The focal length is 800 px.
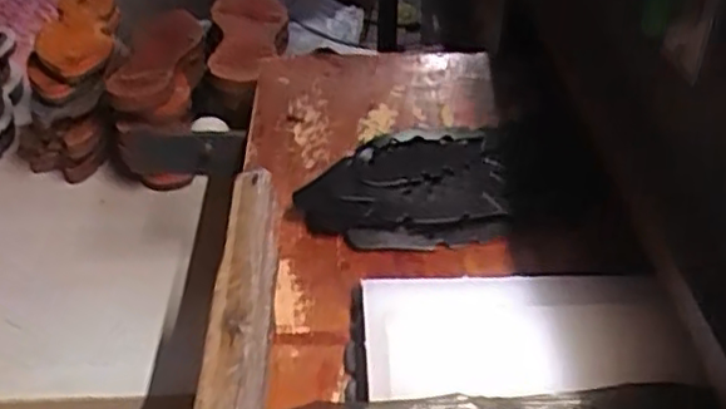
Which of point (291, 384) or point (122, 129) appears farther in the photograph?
point (122, 129)

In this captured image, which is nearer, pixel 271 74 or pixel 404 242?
pixel 404 242

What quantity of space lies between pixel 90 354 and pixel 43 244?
24.9cm

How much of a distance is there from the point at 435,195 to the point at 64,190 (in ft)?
2.08

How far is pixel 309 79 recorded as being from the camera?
3.064ft

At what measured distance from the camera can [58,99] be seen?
102.9 cm

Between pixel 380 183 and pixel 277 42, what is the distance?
532 mm

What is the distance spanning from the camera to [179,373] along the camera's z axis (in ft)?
2.96

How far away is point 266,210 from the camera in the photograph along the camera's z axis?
0.69 metres

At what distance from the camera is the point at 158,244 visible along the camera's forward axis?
1.00m

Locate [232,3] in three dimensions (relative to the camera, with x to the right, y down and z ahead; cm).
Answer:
(-20.6, -31.7, 124.5)

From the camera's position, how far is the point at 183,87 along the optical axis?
1.09 metres

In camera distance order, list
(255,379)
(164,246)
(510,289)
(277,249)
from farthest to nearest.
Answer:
(164,246) > (277,249) > (510,289) > (255,379)

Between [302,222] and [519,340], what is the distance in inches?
9.26

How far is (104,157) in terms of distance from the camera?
3.554 ft

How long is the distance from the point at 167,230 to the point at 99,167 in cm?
15.7

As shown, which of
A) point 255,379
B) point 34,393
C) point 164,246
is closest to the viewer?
point 255,379

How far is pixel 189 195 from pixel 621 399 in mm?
701

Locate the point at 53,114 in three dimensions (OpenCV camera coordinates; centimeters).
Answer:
(-40.4, -11.7, 103.0)

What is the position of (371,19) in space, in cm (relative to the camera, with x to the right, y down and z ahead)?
(3.0, -62.7, 268.5)

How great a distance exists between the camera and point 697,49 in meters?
0.52

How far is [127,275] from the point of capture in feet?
3.19
